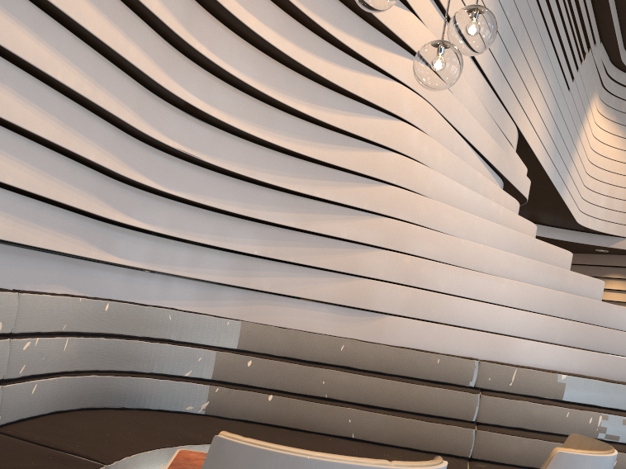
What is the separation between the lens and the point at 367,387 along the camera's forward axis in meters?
3.97

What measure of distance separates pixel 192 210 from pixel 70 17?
141 centimetres

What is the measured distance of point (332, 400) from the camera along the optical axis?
4014mm

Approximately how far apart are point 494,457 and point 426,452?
1.21 ft

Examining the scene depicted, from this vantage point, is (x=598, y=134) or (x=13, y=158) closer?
(x=13, y=158)

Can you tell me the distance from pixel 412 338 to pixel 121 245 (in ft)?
5.89

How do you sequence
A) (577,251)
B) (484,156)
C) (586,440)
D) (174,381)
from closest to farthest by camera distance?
1. (586,440)
2. (174,381)
3. (484,156)
4. (577,251)

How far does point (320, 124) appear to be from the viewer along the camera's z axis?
153 inches

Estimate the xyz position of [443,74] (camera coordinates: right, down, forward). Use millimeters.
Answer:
(433, -531, 2532)

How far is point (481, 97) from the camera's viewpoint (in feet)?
17.8

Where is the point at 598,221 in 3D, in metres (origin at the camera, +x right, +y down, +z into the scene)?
(4.19, -0.17, 11.04)

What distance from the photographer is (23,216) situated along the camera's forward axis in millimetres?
2561

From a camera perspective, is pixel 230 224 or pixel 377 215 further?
pixel 377 215

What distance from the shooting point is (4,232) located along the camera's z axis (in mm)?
2454

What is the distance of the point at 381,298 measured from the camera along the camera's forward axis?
4.15 m

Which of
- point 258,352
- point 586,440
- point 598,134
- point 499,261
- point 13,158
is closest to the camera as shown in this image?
point 13,158

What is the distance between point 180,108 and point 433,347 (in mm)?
2047

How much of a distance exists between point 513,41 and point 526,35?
1.44ft

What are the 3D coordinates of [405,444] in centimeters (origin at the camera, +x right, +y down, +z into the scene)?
(50, 113, 386)

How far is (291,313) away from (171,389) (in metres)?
0.79

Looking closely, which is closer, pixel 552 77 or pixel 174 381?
pixel 174 381

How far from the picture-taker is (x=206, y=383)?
3.77 meters

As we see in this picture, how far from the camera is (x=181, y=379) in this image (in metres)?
3.73
